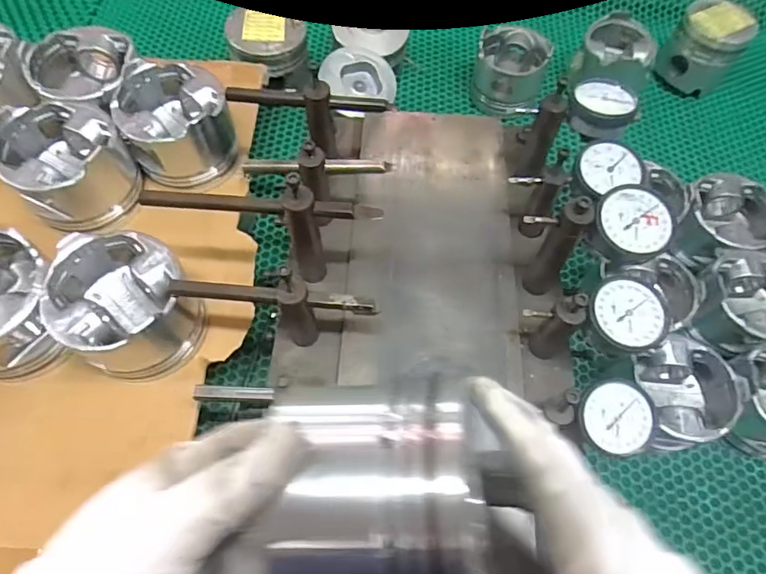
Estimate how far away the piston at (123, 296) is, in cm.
40.8
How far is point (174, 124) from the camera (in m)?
0.461
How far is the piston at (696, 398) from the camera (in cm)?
49.7
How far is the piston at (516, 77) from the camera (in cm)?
68.6
